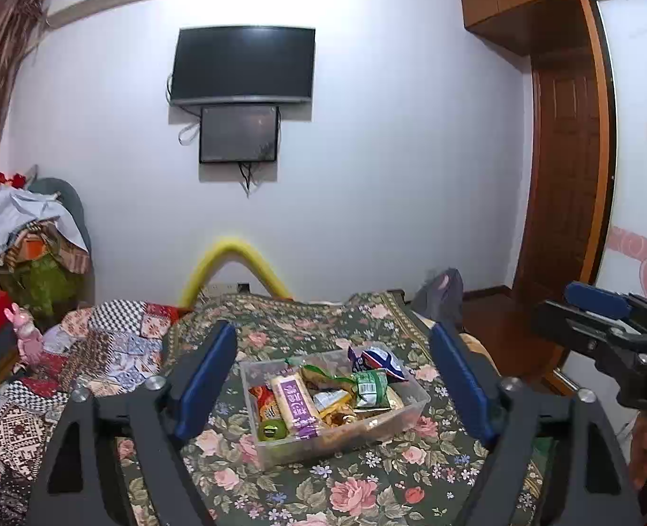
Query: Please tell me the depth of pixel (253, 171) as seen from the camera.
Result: Around 1.43m
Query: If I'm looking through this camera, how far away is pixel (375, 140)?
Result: Around 1.51m
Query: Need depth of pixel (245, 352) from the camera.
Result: Around 0.56m
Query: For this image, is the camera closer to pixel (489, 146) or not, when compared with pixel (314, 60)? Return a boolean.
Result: False
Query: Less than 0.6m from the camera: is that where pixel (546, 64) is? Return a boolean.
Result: False
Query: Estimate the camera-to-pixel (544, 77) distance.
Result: Around 1.37m
